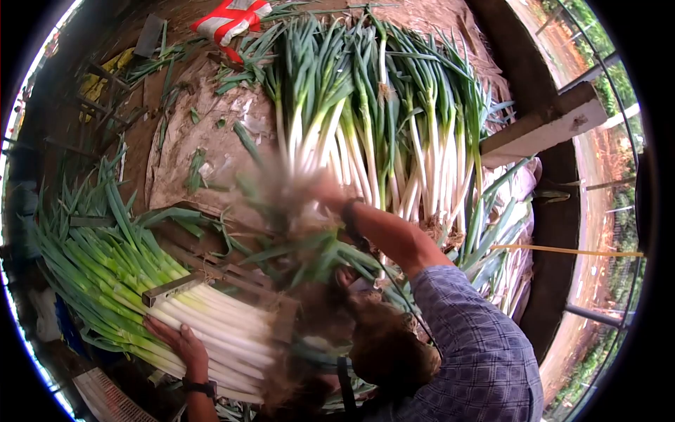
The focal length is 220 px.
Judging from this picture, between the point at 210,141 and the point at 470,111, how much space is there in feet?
3.173

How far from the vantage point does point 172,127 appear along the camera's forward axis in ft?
2.350

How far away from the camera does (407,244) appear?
1.086 feet

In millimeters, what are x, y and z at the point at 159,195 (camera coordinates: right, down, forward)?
(-635, -27, 656)

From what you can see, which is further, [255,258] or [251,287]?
[255,258]

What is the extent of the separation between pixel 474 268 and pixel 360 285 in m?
0.385

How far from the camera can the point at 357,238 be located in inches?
18.22

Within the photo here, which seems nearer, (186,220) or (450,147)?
(450,147)

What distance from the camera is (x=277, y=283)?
0.692 meters

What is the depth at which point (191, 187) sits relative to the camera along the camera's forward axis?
2.338ft

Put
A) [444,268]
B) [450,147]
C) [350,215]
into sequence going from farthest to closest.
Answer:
[450,147]
[350,215]
[444,268]

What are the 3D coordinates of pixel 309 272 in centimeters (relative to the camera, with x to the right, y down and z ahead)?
(-4.6, 22.5, 66.8)

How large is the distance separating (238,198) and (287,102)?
383mm

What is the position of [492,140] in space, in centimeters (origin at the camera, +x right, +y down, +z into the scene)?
(52.2, -19.2, 49.5)

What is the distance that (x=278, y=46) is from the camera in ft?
2.562

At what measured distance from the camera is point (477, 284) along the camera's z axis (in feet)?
1.967

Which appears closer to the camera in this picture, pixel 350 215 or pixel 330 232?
pixel 350 215

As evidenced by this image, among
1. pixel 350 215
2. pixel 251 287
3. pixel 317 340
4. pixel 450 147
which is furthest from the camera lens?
pixel 317 340

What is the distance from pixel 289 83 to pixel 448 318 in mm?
812

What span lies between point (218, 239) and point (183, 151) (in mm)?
392

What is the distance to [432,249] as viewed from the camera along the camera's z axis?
0.998 ft

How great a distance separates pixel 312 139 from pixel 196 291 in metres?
0.557

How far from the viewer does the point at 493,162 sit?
56.7 cm
